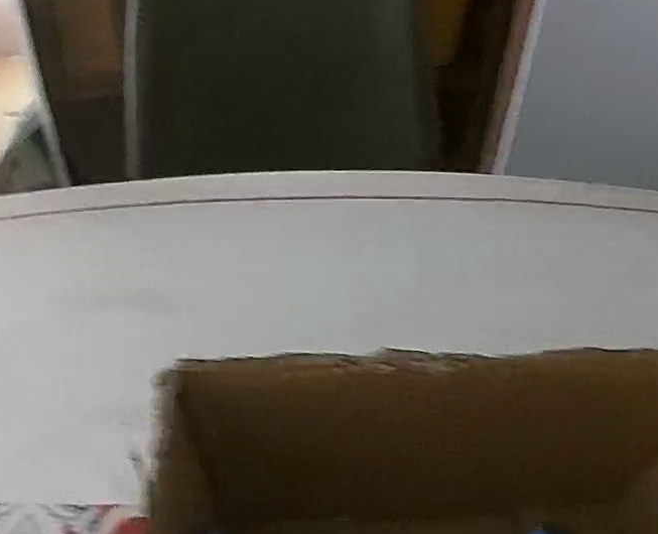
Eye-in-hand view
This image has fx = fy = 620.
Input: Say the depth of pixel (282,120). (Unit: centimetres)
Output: 79.5 centimeters.
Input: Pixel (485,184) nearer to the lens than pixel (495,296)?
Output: No.
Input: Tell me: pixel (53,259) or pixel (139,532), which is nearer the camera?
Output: Pixel (139,532).
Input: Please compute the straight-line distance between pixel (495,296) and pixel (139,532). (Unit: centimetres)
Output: 29.0 centimeters.
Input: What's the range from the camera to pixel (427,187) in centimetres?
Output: 52.4 centimeters.
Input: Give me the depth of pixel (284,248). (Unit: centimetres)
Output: 46.9 centimeters.
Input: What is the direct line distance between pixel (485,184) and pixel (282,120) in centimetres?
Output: 34.9 centimeters.
